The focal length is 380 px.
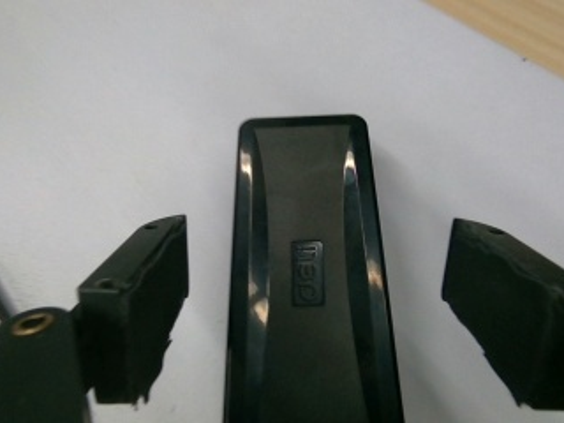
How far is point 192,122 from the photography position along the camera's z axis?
183 millimetres

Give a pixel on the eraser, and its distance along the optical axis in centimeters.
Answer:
[305,265], 12.1 centimeters

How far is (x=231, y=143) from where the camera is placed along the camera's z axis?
0.176 metres

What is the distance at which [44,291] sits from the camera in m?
0.151

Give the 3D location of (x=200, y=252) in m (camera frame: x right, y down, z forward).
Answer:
(-0.033, 0.017, 0.154)

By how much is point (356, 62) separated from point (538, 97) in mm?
85

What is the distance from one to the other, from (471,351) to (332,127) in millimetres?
93

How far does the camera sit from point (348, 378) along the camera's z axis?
0.106m

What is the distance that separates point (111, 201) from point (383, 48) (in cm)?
15.2

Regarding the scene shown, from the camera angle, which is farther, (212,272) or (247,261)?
(212,272)

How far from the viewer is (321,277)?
119 millimetres

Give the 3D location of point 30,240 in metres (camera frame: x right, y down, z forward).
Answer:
(-0.107, 0.012, 0.161)

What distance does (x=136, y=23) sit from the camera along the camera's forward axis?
0.710 ft

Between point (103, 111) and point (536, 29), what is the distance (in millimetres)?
221

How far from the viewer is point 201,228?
0.520 feet

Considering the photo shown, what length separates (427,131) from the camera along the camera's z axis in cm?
17.2

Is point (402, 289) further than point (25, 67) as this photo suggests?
No

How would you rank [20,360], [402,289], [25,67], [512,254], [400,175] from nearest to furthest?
[20,360]
[512,254]
[402,289]
[400,175]
[25,67]
